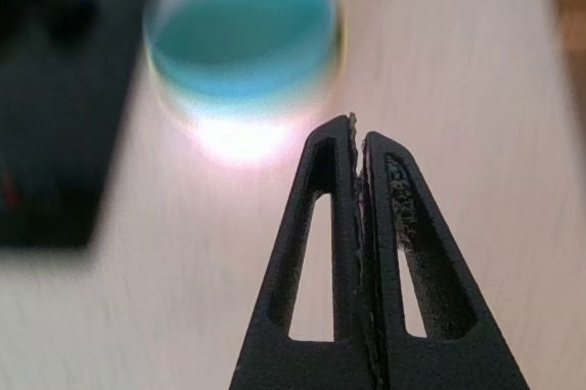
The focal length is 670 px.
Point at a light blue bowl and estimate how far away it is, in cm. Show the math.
Location: (242, 26)
Edge pixels: (146, 45), (335, 11)
Apparent size = √((335 - 146)² + (45 - 11)²) = 192 px
Actual size ≈ 11.7 cm
Distance = focal length × actual size / apparent size = 670 × 11.7 / 192 = 40.8 cm
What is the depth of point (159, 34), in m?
0.415
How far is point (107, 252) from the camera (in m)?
0.399
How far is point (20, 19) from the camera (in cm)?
51.7
